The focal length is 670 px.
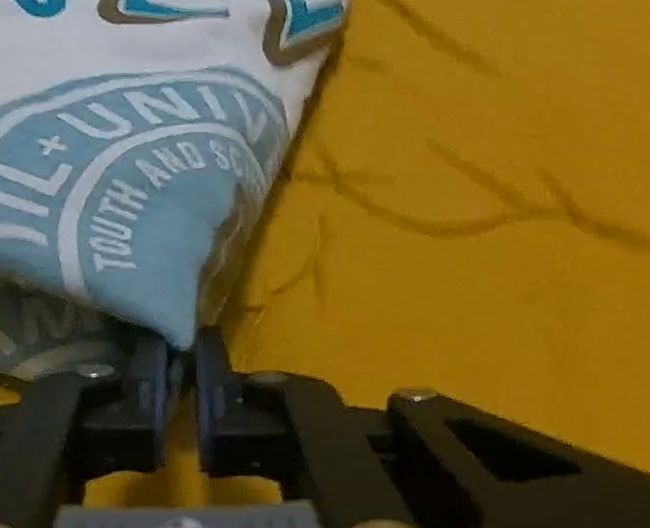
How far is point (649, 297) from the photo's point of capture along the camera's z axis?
242 mm

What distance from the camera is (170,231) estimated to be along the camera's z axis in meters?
0.148

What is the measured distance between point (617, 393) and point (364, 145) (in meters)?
0.138

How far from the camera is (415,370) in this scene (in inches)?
8.38

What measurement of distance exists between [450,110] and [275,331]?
13.8 cm

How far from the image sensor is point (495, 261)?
0.804 feet

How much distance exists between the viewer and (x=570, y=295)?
239 millimetres

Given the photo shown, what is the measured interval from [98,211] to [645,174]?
246 mm

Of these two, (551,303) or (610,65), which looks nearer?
(551,303)

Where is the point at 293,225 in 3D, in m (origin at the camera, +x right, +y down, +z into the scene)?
(-0.011, -0.014, 0.242)

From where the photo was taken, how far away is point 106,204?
0.484 feet

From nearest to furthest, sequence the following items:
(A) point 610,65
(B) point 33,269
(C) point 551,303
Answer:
(B) point 33,269
(C) point 551,303
(A) point 610,65

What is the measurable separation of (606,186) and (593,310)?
69 mm

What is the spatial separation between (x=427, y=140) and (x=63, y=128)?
162mm

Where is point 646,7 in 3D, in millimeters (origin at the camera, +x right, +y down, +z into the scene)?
(221, -158, 392)

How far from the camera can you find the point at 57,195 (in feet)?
0.480

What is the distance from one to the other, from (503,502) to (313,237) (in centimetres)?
17.3

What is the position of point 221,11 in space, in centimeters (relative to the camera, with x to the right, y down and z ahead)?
(-3.7, -9.4, 24.0)

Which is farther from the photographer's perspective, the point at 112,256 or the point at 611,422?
the point at 611,422

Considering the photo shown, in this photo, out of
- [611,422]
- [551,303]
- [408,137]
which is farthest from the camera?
[408,137]

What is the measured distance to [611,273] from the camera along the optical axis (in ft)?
0.812

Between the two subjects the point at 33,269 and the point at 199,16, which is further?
the point at 199,16

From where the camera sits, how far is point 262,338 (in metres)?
0.212
